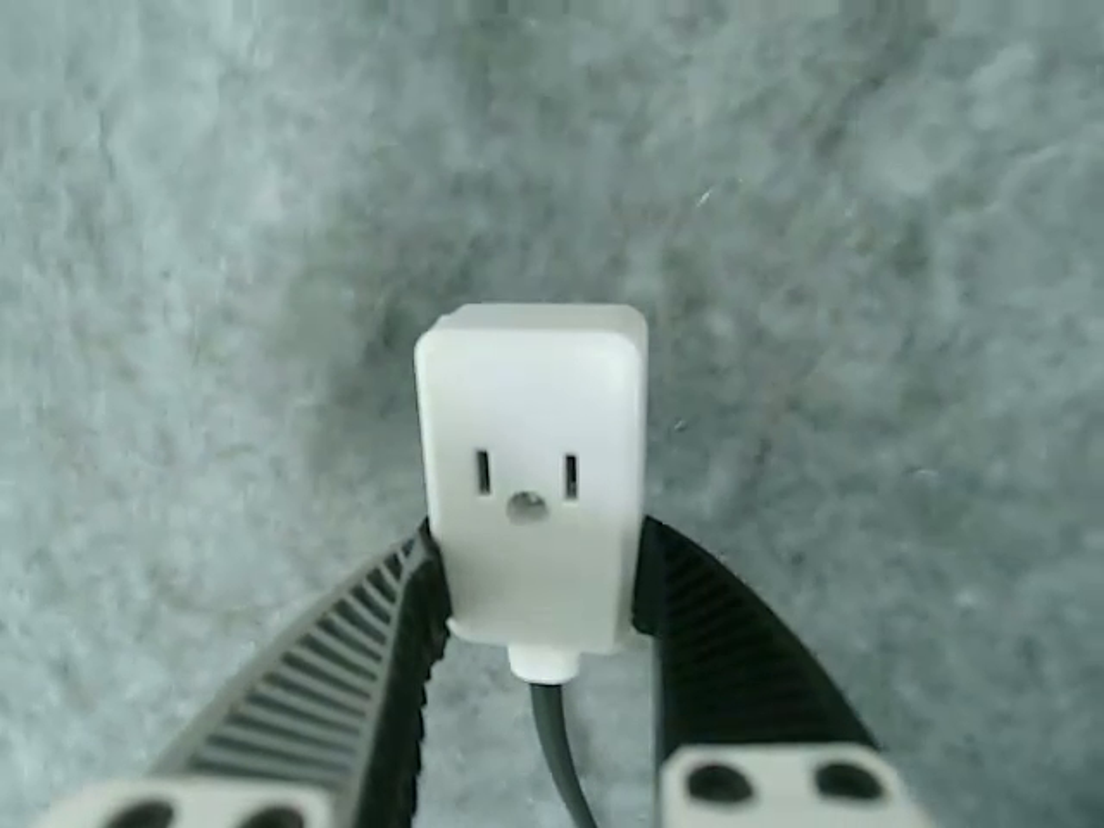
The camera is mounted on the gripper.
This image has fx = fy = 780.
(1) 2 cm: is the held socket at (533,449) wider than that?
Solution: yep
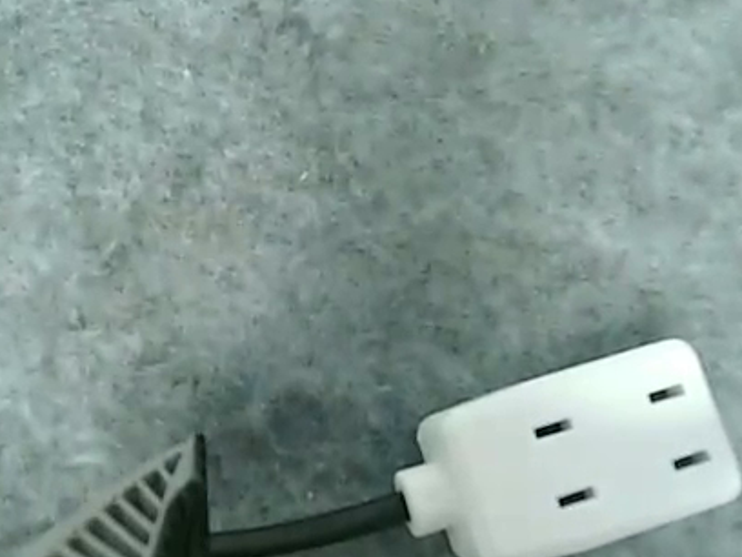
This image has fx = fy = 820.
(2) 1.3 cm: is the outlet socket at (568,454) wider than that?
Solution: yep
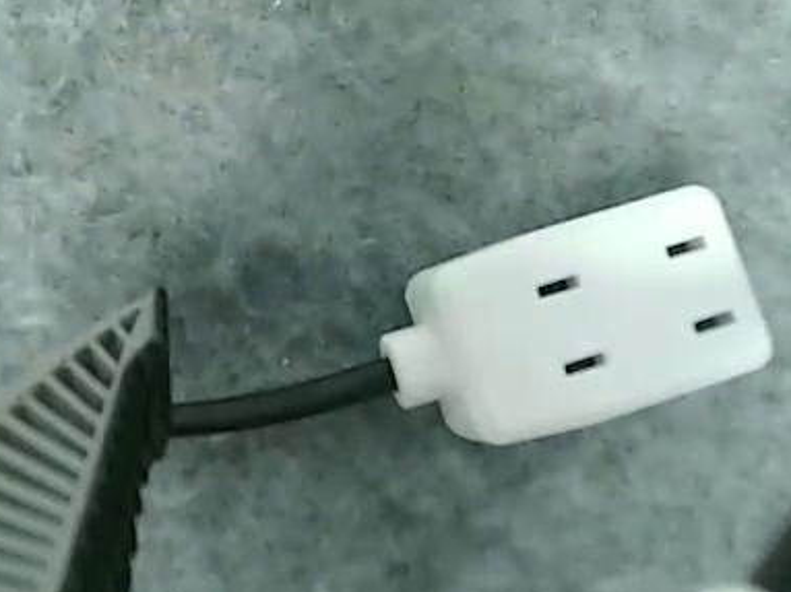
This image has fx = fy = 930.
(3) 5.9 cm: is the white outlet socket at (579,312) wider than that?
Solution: nope
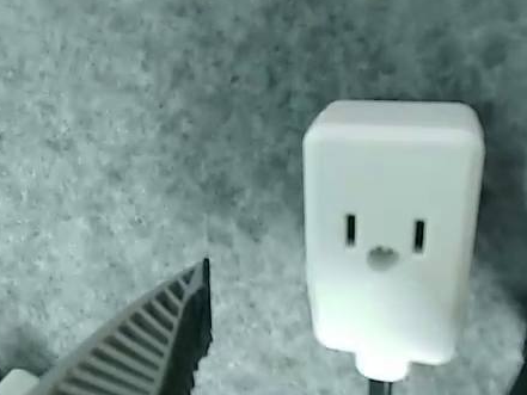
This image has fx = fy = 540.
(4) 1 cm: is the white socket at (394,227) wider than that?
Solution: yep
